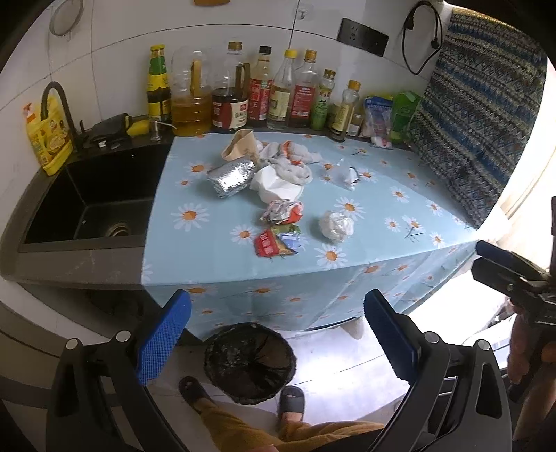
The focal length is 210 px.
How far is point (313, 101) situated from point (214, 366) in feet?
2.77

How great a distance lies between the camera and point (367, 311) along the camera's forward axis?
4.08 inches

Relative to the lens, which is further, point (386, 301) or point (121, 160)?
point (121, 160)

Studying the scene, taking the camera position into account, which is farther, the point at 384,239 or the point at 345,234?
the point at 384,239

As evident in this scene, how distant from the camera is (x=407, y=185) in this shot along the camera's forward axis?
1.717 ft

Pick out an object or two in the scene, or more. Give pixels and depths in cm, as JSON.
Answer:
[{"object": "bin", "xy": [250, 362], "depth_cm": 63.2}, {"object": "trash", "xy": [278, 240], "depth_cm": 31.9}, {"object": "table", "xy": [215, 264], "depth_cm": 29.9}]

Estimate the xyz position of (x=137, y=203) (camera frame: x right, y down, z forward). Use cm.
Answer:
(-45.2, -9.1, 57.2)

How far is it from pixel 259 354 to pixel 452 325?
5.087ft

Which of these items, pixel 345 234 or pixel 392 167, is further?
pixel 392 167

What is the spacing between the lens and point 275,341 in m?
0.59

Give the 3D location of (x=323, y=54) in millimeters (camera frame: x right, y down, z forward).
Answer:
(131, -524, 461)

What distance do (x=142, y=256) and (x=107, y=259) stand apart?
73 millimetres

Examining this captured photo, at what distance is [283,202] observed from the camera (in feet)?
1.12

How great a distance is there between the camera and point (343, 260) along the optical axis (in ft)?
1.11

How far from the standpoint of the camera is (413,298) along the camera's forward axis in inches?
26.80

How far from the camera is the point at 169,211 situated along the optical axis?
342 millimetres

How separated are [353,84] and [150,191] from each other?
2.192ft

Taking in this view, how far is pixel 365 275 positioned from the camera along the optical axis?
1.269 ft
